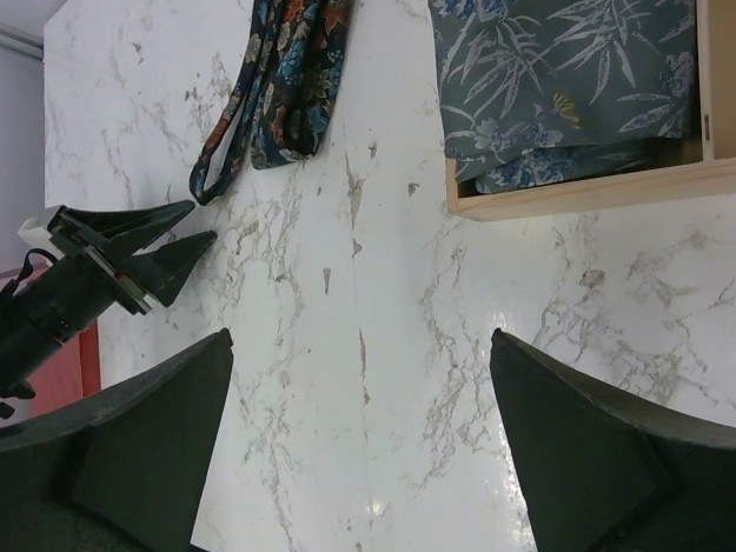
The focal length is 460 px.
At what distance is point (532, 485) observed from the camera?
113mm

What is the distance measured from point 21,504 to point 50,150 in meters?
0.798

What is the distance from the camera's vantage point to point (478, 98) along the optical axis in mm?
198

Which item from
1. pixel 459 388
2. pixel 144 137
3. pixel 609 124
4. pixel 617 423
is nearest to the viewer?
pixel 617 423

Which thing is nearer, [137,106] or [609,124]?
[609,124]

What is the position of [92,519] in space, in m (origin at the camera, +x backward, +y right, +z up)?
(-0.073, -0.045, -0.039)

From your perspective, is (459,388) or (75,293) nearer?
(459,388)

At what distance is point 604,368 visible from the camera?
0.241 metres

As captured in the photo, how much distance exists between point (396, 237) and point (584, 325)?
0.435 ft

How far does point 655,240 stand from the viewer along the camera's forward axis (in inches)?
9.04

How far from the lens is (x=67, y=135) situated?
2.142ft

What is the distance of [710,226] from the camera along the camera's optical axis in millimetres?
217

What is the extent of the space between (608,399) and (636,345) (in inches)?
6.72

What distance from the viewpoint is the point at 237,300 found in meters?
0.418

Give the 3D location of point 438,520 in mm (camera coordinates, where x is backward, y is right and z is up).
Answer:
(-295, 46, -158)

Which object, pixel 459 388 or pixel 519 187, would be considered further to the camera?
pixel 459 388

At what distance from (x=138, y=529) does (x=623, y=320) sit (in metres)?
0.232

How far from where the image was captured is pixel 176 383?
0.106 meters

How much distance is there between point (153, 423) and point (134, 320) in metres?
0.486

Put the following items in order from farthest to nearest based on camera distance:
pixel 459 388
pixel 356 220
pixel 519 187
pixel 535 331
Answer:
pixel 356 220, pixel 459 388, pixel 535 331, pixel 519 187

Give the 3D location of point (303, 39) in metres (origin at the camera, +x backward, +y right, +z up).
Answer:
(-0.340, -0.048, 0.175)

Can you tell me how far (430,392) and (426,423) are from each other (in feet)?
0.067

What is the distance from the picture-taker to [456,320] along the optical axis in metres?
0.292
